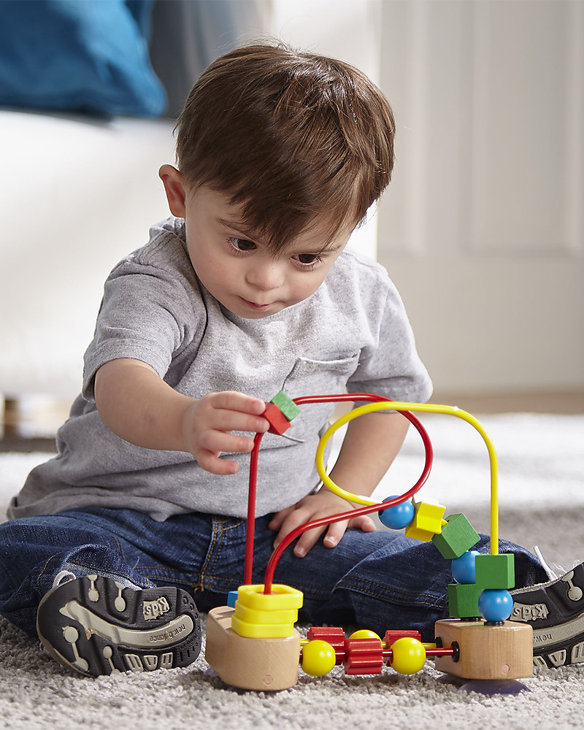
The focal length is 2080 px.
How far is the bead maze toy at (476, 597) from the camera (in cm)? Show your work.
Edges: (206, 628), (530, 628)
Actual size ~ 25.3 cm
Size in the image = 530 - 206 = 324 px
Distance = focal length * actual size / size in the image = 2080 * 25.3 / 324 = 162.4 cm
